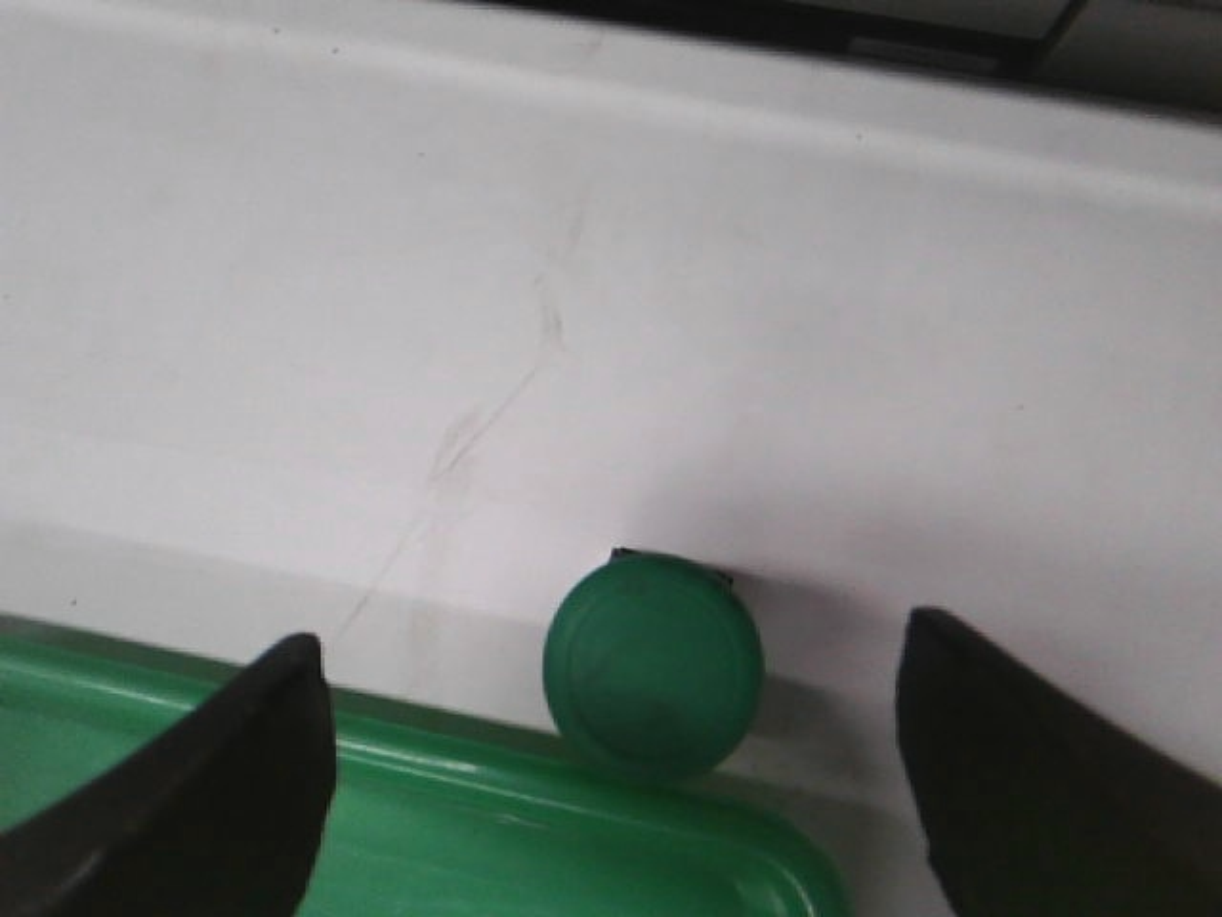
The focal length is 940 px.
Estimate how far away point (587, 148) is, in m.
0.258
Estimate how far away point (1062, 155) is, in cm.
25.1
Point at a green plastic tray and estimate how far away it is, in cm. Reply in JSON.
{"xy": [455, 826], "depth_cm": 23.1}
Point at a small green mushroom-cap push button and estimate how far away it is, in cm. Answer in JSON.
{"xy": [652, 654], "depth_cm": 16.3}
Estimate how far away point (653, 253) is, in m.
0.252
